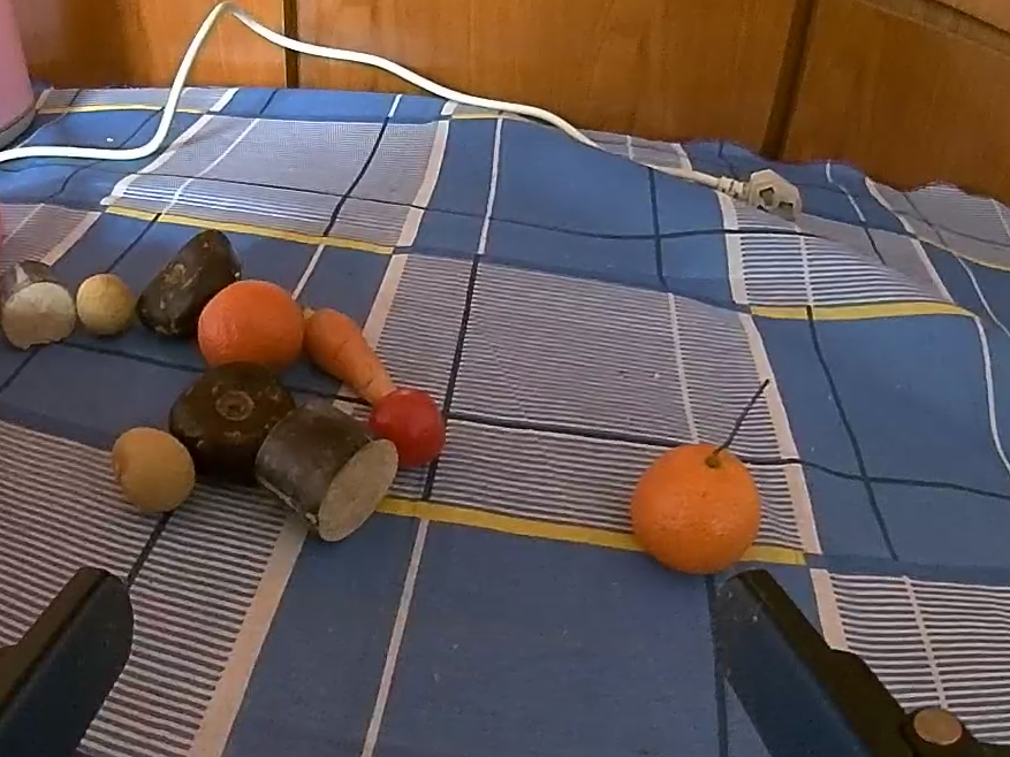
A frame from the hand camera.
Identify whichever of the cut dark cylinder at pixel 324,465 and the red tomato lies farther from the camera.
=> red tomato
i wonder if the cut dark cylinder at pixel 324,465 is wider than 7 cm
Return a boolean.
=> false
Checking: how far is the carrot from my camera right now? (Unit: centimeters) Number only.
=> 26.2
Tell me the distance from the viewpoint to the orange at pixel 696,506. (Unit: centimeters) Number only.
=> 19.1
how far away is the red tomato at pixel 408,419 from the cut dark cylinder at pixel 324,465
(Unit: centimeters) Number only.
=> 4.3
